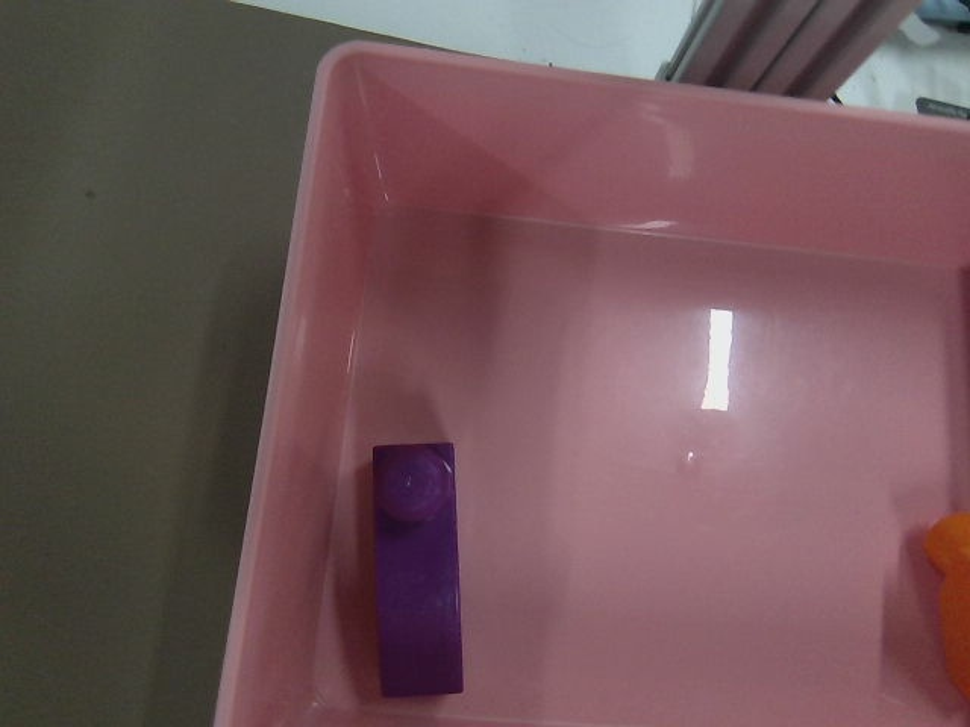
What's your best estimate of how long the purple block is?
approx. 9.3 cm
